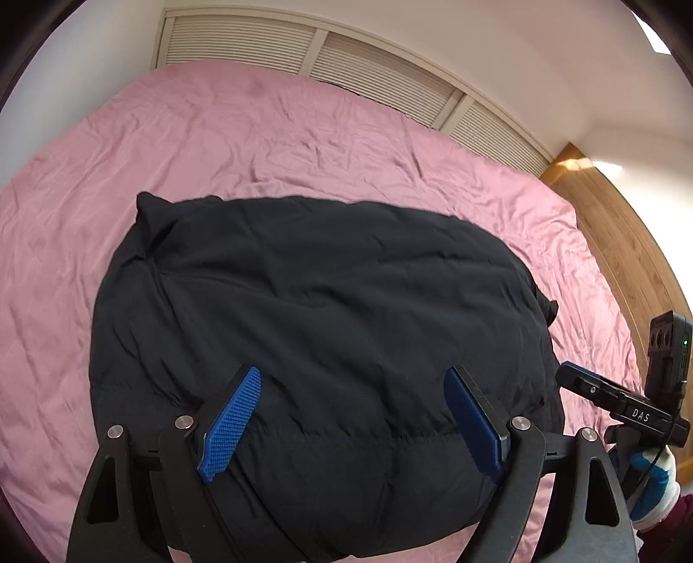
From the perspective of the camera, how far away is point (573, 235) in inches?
32.97

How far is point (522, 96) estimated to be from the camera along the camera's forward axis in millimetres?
845

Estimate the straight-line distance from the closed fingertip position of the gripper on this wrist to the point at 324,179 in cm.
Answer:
41.9

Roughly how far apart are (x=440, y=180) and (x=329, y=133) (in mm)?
332

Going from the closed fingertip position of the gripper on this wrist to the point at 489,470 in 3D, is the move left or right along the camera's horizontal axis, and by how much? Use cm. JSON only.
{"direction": "right", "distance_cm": 4.1}

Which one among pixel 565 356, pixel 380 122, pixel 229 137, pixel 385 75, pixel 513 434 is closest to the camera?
pixel 513 434

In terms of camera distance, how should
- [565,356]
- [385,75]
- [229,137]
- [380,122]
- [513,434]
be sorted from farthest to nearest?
1. [385,75]
2. [380,122]
3. [565,356]
4. [229,137]
5. [513,434]

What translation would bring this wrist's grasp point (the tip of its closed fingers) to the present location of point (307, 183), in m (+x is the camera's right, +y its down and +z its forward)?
(-0.076, -0.229, 0.303)

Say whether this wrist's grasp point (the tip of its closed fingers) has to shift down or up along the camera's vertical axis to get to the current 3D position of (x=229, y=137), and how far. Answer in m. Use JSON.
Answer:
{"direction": "up", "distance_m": 0.347}

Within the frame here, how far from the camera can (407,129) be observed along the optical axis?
2.563 feet

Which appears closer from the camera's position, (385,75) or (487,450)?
(487,450)

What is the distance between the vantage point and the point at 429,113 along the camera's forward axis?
1.058m

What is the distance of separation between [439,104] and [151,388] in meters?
1.449

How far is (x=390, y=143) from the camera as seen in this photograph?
0.671m

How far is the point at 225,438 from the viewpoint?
0.071m

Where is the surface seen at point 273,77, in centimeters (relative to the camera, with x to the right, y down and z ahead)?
(-26.4, -73.7, 65.5)

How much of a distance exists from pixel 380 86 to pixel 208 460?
1.349 metres

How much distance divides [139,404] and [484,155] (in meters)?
1.632

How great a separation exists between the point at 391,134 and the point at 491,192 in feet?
1.324

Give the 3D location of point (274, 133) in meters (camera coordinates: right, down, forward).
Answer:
(-0.166, -0.349, 0.486)

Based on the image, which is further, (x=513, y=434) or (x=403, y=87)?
(x=403, y=87)

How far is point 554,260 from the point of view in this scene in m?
0.747

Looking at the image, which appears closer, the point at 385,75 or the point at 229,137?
the point at 229,137

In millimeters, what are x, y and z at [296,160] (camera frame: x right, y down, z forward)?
(-105, -255, 454)

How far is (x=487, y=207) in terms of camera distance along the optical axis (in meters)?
0.730

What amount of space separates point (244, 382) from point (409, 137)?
89.3cm

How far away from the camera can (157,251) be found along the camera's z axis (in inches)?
8.19
